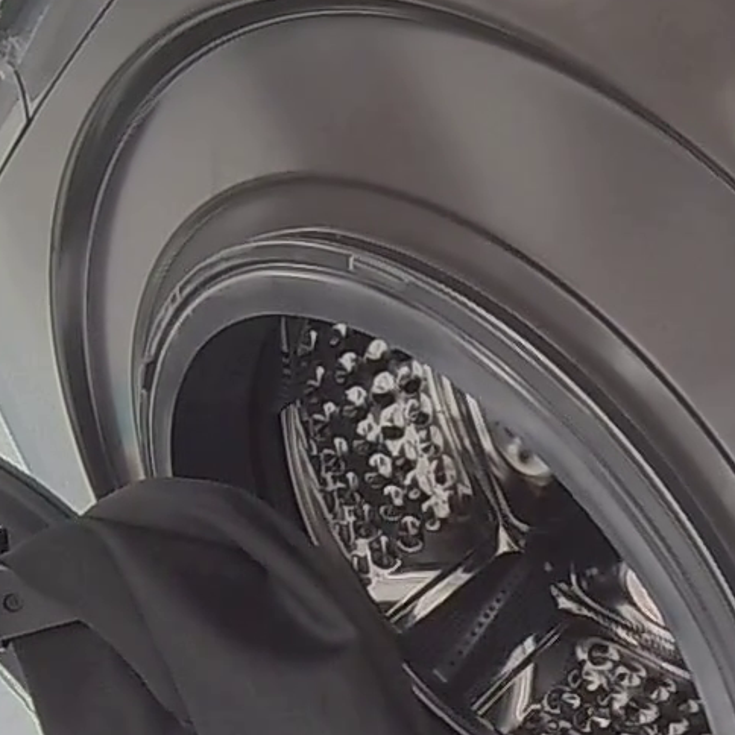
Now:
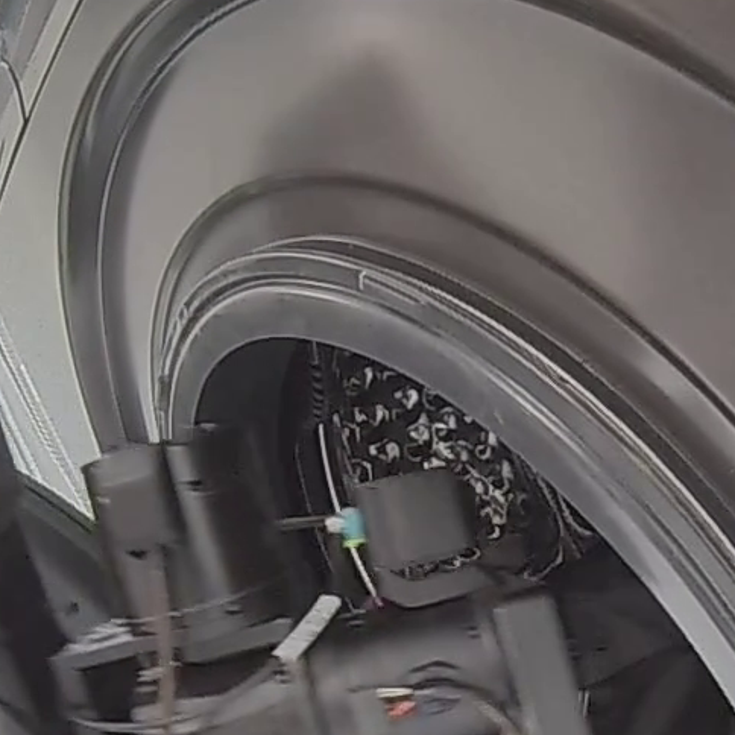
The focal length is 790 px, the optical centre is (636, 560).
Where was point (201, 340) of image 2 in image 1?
[195, 316]
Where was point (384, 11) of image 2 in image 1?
[372, 42]
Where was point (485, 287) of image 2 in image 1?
[454, 269]
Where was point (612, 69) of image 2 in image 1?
[563, 98]
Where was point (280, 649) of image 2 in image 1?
moved
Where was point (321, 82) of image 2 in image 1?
[320, 98]
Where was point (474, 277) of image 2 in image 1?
[445, 261]
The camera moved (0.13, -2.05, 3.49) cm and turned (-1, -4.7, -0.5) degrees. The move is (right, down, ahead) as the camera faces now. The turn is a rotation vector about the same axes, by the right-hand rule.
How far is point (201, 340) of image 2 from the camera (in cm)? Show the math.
Same point in image 1: (195, 316)
Lens distortion: too large to triangulate
Depth ≈ 22.3 cm
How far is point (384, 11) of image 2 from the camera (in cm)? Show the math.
Same point in image 1: (372, 42)
Lens distortion: too large to triangulate
Depth ≈ 11.9 cm
